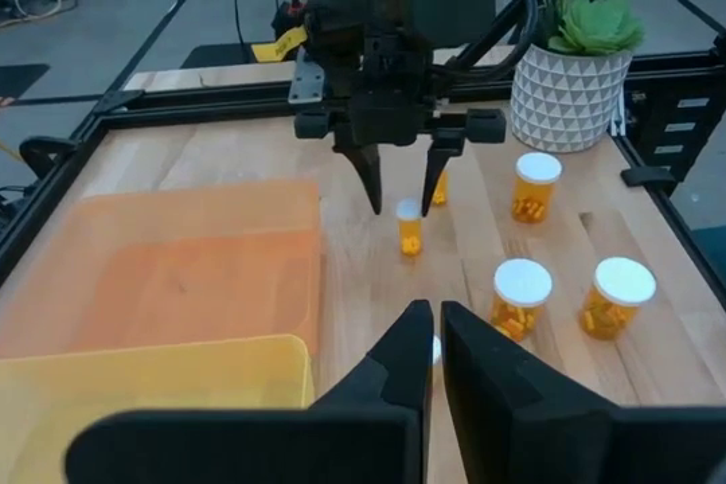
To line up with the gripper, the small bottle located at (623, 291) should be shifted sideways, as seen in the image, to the left.
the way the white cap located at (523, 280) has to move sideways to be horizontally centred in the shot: left.
